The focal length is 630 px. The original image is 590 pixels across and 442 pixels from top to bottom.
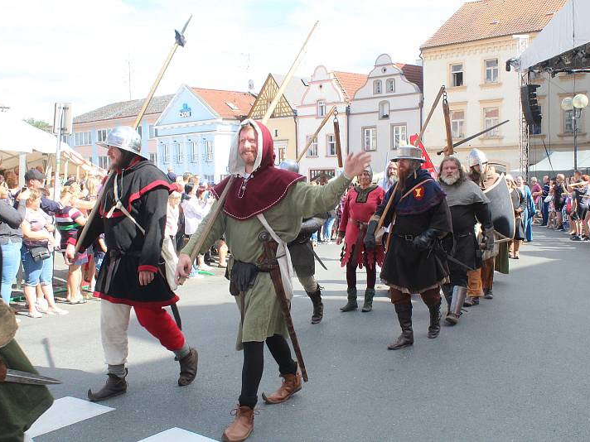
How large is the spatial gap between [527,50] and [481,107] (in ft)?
72.7

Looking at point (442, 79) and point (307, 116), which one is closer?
point (442, 79)

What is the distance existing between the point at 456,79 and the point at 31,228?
33899mm

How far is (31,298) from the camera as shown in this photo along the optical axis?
7.50m

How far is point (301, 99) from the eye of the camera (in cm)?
4650

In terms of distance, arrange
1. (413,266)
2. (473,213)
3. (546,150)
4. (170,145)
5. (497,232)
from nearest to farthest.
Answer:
(413,266) → (473,213) → (497,232) → (546,150) → (170,145)

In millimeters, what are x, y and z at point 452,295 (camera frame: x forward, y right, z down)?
(7088, 1755, 829)

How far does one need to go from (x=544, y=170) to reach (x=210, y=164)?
29.0m

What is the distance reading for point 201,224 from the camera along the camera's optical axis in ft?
13.6

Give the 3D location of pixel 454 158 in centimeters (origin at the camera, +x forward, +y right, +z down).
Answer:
(693, 174, -68)

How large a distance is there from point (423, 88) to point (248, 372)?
36725 millimetres

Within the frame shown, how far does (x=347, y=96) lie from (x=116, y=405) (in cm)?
4185

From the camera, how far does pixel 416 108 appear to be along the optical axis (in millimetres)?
40042

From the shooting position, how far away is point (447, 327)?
671cm

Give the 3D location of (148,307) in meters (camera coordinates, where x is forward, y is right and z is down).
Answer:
(4.47, -1.03, 0.61)

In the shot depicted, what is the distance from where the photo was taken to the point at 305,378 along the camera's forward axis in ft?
13.5

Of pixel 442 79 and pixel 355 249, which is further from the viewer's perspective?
pixel 442 79

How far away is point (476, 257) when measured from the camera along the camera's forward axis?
23.5 feet

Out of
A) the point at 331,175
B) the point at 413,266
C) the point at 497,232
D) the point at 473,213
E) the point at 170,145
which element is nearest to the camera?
the point at 413,266

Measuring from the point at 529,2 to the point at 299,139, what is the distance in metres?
17.4

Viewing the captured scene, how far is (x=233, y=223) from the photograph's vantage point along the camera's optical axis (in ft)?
13.4

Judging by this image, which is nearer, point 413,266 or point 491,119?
point 413,266

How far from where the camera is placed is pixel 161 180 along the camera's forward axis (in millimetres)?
4510
